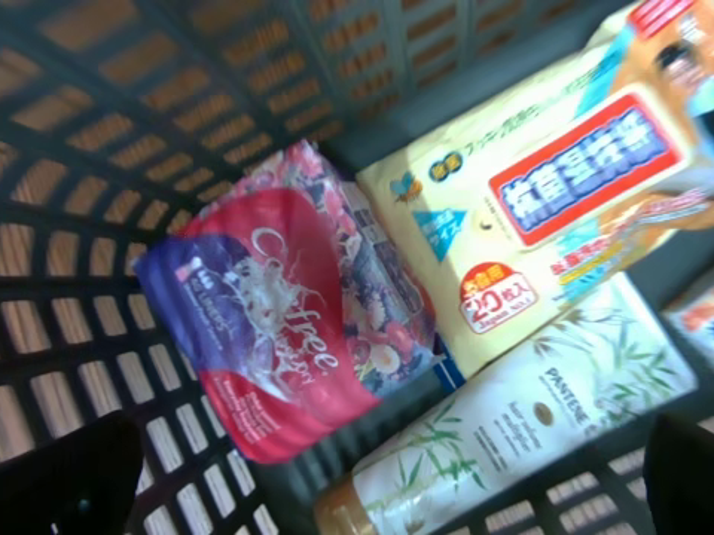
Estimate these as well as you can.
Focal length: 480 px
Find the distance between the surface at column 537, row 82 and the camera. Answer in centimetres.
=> about 26.2 cm
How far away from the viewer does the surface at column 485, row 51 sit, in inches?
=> about 10.4 in
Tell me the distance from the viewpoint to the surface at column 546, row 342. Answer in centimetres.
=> about 25.4 cm
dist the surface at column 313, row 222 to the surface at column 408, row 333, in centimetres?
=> about 7.0 cm
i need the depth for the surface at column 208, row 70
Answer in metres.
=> about 0.189 m
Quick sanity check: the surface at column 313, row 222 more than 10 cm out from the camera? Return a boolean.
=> true
